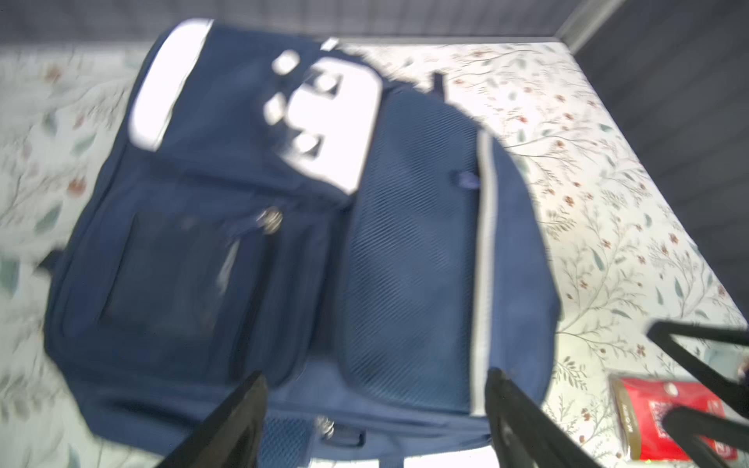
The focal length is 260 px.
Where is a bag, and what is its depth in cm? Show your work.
Location: (227, 268)
Edges: (78, 219), (559, 302)
Apparent size = sqrt((559 - 78)^2 + (302 - 219)^2) = 488 px
Physical size: about 37.2 cm
Depth = focal length * physical size / apparent size = 260 * 37.2 / 488 = 19.8 cm
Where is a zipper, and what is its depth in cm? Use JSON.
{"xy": [269, 220], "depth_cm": 19.2}
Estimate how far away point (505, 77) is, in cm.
48.2
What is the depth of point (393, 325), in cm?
16.5
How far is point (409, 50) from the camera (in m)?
0.452
